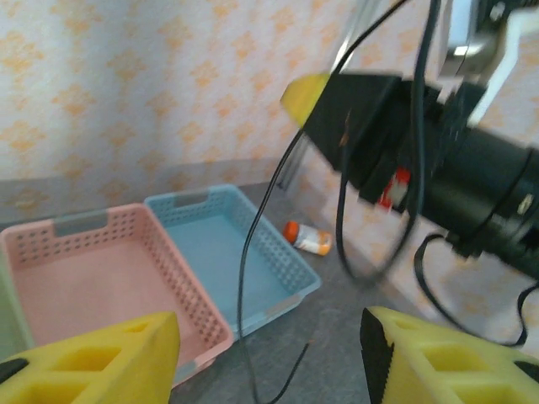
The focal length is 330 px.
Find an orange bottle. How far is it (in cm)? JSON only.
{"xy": [307, 239], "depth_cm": 74.2}
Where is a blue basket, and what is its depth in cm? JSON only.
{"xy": [206, 222], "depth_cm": 72.1}
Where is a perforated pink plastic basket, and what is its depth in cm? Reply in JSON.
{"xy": [90, 271], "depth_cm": 53.2}
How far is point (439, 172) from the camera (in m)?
0.16
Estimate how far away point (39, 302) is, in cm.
46.7
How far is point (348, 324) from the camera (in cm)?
64.6
